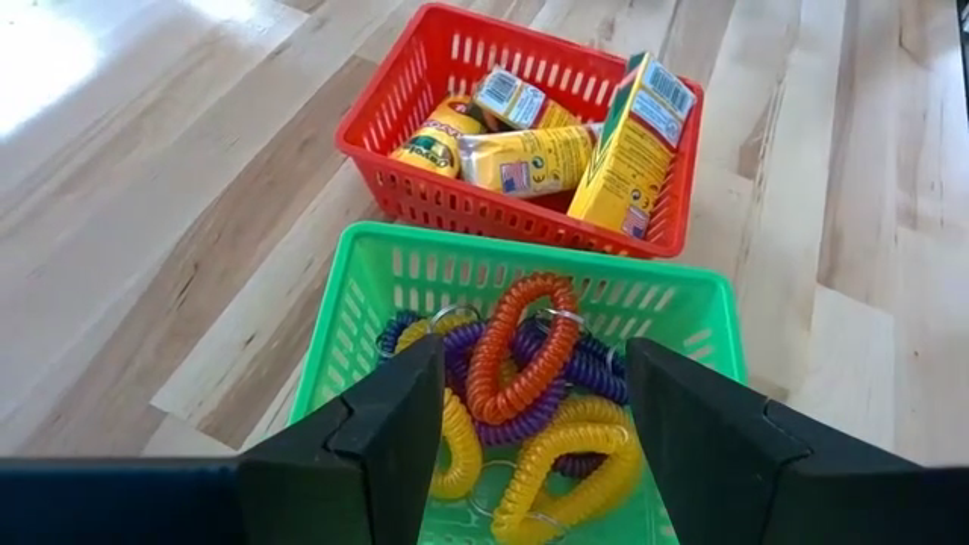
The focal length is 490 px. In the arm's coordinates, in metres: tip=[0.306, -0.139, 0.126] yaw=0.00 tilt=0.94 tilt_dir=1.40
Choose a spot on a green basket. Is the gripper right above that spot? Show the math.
Green basket: at (405, 267)
Spot straight below the gripper: (468, 445)
Gap right in the image ≈ -0.029 m
Gap up in the image ≈ 0.069 m
Image right, in the arm's axes = (cos(yaw), sin(yaw)) = (cos(0.00), sin(0.00)) = (1.000, 0.000)
Image up, in the arm's axes = (-sin(yaw), cos(yaw)) = (0.000, 1.000)
Move = gap right × image right + gap up × image up = -0.029 × (1.000, 0.000) + 0.069 × (0.000, 1.000) = (-0.029, 0.069) m
Target = tip + move = (0.306, -0.139) + (-0.029, 0.069) = (0.277, -0.070) m
Distance to move = √((-0.029)² + 0.069²) = 0.075 m
Lined up (within 0.02 m)? 0.075 ≥ 0.02, so no
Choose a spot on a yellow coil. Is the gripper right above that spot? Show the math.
Yellow coil: at (591, 429)
Spot straight below the gripper: (468, 445)
Gap right in the image ≈ 0.043 m
Gap up in the image ≈ 0.006 m
Image right, in the arm's axes = (cos(yaw), sin(yaw)) = (cos(0.00), sin(0.00)) = (1.000, 0.000)
Image up, in the arm's axes = (-sin(yaw), cos(yaw)) = (0.000, 1.000)
Move = gap right × image right + gap up × image up = 0.043 × (1.000, 0.000) + 0.006 × (0.000, 1.000) = (0.043, 0.006) m
Target = tip + move = (0.306, -0.139) + (0.043, 0.006) = (0.349, -0.133) m
Distance to move = √(0.043² + 0.006²) = 0.043 m
Lined up (within 0.02 m)? 0.043 ≥ 0.02, so no
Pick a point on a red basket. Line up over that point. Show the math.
Red basket: at (456, 43)
Spot straight below the gripper: (468, 445)
Gap right in the image ≈ -0.016 m
Gap up in the image ≈ 0.209 m
Image right, in the arm's axes = (cos(yaw), sin(yaw)) = (cos(0.00), sin(0.00)) = (1.000, 0.000)
Image up, in the arm's axes = (-sin(yaw), cos(yaw)) = (0.000, 1.000)
Move = gap right × image right + gap up × image up = -0.016 × (1.000, 0.000) + 0.209 × (0.000, 1.000) = (-0.016, 0.209) m
Target = tip + move = (0.306, -0.139) + (-0.016, 0.209) = (0.290, 0.070) m
Distance to move = √((-0.016)² + 0.209²) = 0.210 m
Lined up to begin with (within 0.02 m)? 0.210 ≥ 0.02, so no
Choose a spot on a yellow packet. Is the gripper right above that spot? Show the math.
Yellow packet: at (624, 176)
Spot straight below the gripper: (468, 445)
Gap right in the image ≈ 0.064 m
Gap up in the image ≈ 0.116 m
Image right, in the arm's axes = (cos(yaw), sin(yaw)) = (cos(0.00), sin(0.00)) = (1.000, 0.000)
Image up, in the arm's axes = (-sin(yaw), cos(yaw)) = (0.000, 1.000)
Move = gap right × image right + gap up × image up = 0.064 × (1.000, 0.000) + 0.116 × (0.000, 1.000) = (0.064, 0.116) m
Target = tip + move = (0.306, -0.139) + (0.064, 0.116) = (0.370, -0.023) m
Distance to move = √(0.064² + 0.116²) = 0.132 m
Lined up (within 0.02 m)? 0.132 ≥ 0.02, so no
